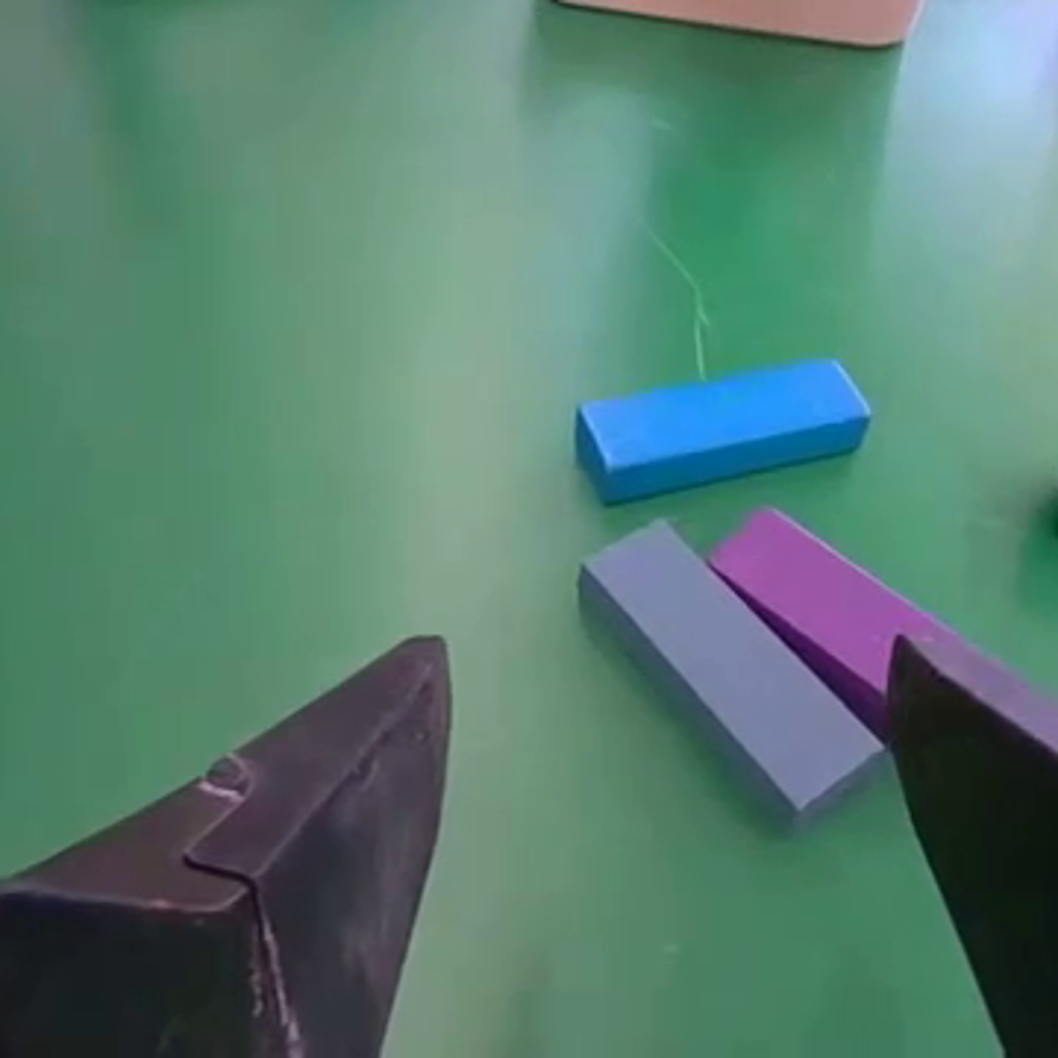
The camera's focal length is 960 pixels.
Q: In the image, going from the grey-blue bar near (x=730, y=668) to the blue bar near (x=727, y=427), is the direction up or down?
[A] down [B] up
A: [B] up
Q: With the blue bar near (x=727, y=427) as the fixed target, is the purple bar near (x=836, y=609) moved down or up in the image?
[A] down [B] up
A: [B] up
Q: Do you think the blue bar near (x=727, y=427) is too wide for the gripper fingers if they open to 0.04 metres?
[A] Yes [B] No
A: [B] No
